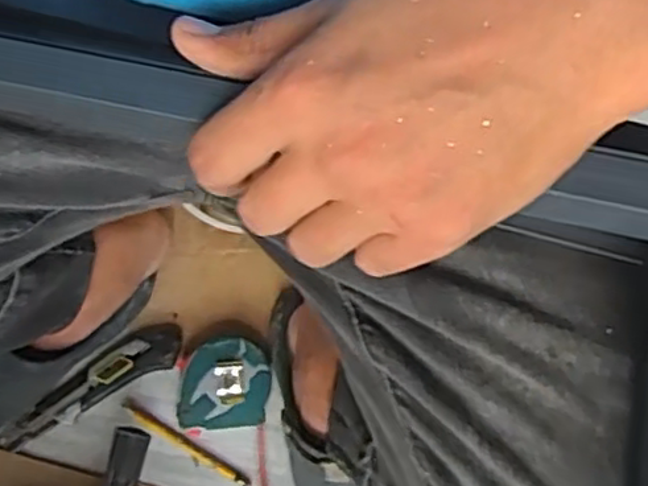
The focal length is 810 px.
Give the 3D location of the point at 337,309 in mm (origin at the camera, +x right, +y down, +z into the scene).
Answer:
(6, 33, 398)

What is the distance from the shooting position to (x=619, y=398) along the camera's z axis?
32.2 cm

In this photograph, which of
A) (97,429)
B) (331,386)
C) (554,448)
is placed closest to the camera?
(554,448)

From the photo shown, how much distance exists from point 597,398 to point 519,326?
3.9cm

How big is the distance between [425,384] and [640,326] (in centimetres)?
8.9

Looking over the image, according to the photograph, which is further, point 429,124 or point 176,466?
point 176,466

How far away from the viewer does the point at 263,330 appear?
0.74 metres

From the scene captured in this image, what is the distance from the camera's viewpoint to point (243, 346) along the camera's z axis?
0.70m

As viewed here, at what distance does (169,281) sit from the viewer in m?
0.73

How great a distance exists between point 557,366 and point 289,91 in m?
0.17

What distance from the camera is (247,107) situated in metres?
0.24

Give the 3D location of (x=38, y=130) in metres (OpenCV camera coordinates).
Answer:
(-0.133, -0.053, 0.365)

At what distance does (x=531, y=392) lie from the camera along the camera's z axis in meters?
0.33

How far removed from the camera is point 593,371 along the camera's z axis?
326 mm

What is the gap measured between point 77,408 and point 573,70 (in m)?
0.58

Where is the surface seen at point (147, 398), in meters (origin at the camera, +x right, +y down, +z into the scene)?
(-0.158, 0.138, 0.711)

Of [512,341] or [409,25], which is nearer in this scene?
[409,25]

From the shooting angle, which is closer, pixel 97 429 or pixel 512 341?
pixel 512 341

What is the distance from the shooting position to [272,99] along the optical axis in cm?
23.3

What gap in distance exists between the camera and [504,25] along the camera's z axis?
225 mm

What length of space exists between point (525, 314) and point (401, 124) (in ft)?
0.47

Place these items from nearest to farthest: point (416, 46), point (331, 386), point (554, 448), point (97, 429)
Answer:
point (416, 46) < point (554, 448) < point (331, 386) < point (97, 429)

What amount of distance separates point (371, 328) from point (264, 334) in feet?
1.20
